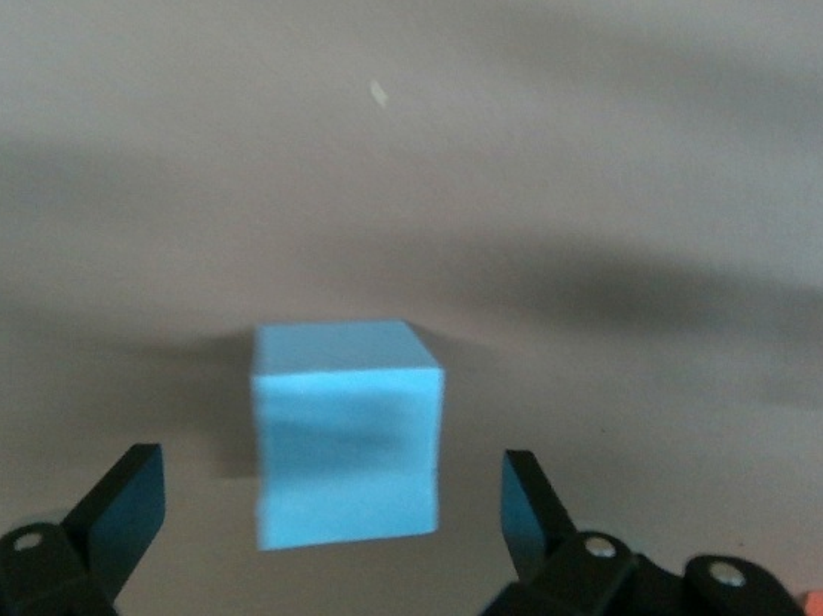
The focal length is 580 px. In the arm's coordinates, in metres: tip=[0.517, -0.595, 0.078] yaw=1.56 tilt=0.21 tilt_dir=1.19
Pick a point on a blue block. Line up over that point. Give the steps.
Blue block: pixel (346, 431)
Spot straight below the gripper: (325, 452)
Gap right in the image ≈ 0.007 m
Gap up in the image ≈ 0.006 m
Image right, in the arm's axes = (cos(yaw), sin(yaw)) = (cos(1.56), sin(1.56)) = (0.011, 1.000)
Image up, in the arm's axes = (-sin(yaw), cos(yaw)) = (-1.000, 0.011)
Move = gap right × image right + gap up × image up = 0.007 × (0.011, 1.000) + 0.006 × (-1.000, 0.011) = (-0.006, 0.007) m
Target = tip + move = (0.517, -0.595) + (-0.006, 0.007) = (0.511, -0.588) m
Distance to move = √((-0.006)² + 0.007²) = 0.009 m
Already lined up (within 0.02 m)? 0.009 < 0.02, so yes
